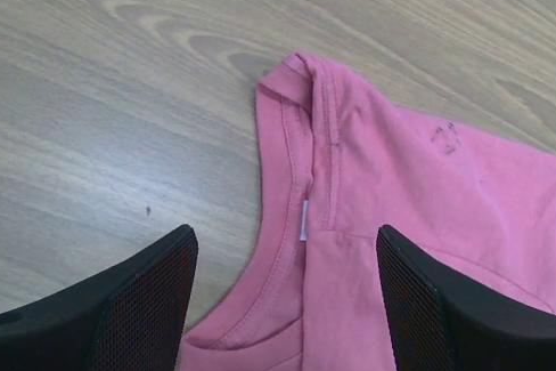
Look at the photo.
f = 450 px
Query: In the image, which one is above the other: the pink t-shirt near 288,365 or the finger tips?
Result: The finger tips
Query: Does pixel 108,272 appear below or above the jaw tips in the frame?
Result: Below
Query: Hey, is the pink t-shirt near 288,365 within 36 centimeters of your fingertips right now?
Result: Yes
